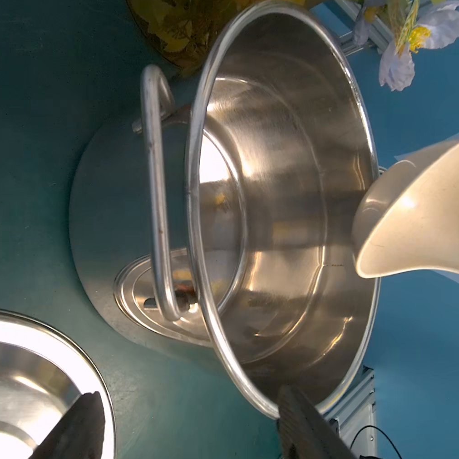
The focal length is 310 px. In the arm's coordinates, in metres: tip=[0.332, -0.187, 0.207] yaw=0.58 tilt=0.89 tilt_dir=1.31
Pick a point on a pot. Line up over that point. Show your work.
Pot: at (235, 180)
Where the gripper would land: (24, 292)
Offset right in the image ≈ 0.239 m
Offset up in the image ≈ 0.105 m
Image right, in the arm's axes = (cos(yaw), sin(yaw)) = (cos(0.58), sin(0.58)) = (0.836, 0.548)
Image up, in the arm's axes = (-sin(yaw), cos(yaw)) = (-0.548, 0.836)
Move = offset right * image right + offset up * image up = 0.239 * (0.836, 0.548) + 0.105 * (-0.548, 0.836) = (0.142, 0.219) m
Goal = tip + move = (0.332, -0.187) + (0.142, 0.219) = (0.474, 0.032) m
Distance to move = sqrt(0.142^2 + 0.219^2) = 0.261 m
Lined up to begin with (within 0.02 m)? 0.261 >= 0.02, so no
